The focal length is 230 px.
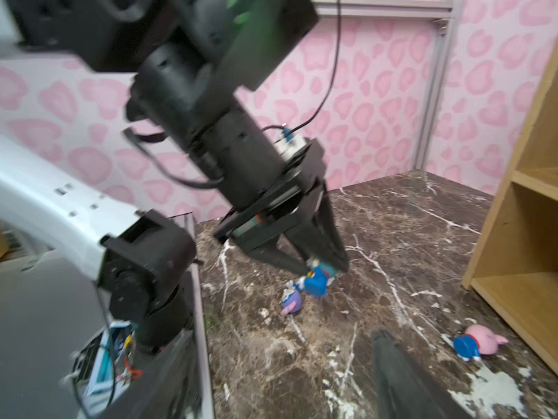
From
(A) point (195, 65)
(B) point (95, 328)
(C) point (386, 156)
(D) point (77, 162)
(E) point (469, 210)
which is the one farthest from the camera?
(C) point (386, 156)

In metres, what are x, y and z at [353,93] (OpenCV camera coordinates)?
(0.200, -0.287, 0.621)

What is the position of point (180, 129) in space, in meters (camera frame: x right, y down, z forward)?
(-0.063, -0.048, 0.152)

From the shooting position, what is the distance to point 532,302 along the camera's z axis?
29.1 centimetres

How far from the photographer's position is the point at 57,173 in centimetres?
23.4

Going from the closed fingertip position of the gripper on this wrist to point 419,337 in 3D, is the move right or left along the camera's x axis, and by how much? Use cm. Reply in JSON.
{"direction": "right", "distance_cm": 17.1}

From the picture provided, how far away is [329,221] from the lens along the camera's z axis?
0.206 meters

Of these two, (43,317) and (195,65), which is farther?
(43,317)

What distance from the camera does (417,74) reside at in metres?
0.662

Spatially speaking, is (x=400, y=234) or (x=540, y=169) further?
(x=400, y=234)

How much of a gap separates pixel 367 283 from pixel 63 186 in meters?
0.391

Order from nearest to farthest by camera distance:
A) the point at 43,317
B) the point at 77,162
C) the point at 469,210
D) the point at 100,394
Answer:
1. the point at 100,394
2. the point at 43,317
3. the point at 77,162
4. the point at 469,210

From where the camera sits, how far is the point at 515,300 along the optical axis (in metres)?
0.294

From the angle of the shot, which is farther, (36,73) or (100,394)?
(36,73)

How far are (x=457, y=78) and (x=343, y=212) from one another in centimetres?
49.1

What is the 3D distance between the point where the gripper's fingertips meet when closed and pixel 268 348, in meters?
0.221

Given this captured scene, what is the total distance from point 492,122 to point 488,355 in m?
0.566

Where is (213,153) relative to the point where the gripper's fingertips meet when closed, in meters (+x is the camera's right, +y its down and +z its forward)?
(-0.045, -0.086, 0.062)

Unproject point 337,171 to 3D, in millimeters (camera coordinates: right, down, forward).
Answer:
(178, -106, 706)

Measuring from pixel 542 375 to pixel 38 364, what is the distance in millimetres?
572

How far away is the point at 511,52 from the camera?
52.5 cm

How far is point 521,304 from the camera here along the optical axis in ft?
0.949

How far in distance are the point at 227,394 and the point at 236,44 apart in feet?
0.963

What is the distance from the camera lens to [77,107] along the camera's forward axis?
439mm

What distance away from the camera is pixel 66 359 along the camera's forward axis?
0.948 ft

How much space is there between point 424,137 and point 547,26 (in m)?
0.310

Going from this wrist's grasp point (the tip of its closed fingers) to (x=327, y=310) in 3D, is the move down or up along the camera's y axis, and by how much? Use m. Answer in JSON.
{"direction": "down", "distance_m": 0.081}
